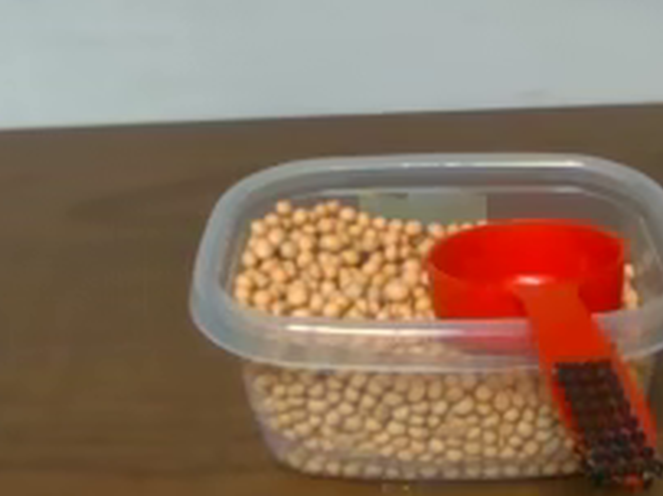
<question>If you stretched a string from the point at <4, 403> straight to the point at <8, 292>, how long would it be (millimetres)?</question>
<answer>81 mm.</answer>
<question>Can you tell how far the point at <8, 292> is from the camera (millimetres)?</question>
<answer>472 mm.</answer>
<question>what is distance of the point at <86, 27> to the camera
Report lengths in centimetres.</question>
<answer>58.9 cm.</answer>
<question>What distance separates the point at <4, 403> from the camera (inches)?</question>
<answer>15.9 in.</answer>
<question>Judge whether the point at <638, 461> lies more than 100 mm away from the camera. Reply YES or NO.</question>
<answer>YES.</answer>
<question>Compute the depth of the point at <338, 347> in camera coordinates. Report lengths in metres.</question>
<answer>0.304 m.</answer>
